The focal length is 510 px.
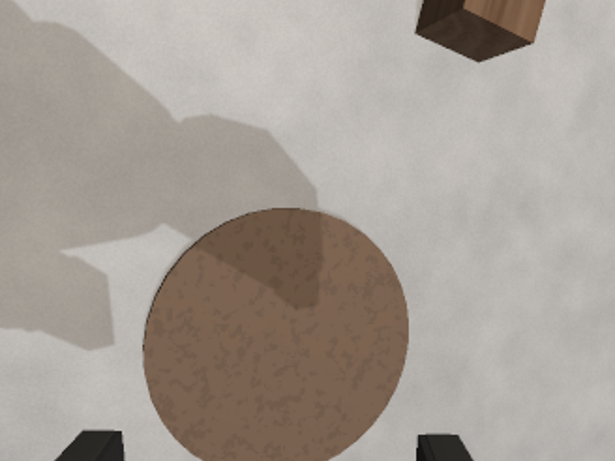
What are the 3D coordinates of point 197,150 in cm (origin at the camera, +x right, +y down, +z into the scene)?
(-3.6, -2.5, 17.2)

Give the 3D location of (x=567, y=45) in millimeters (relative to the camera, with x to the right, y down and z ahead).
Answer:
(107, -74, 222)

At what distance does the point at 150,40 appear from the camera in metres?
0.166

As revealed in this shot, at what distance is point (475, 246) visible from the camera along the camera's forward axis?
21.4cm

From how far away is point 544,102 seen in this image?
220 mm

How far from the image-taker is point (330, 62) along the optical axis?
0.186m

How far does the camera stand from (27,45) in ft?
0.505

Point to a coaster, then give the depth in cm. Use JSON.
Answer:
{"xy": [276, 342], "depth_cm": 18.2}

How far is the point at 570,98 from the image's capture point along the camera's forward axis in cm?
22.5

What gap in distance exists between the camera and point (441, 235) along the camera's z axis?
8.16 inches

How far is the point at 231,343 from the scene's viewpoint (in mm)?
176
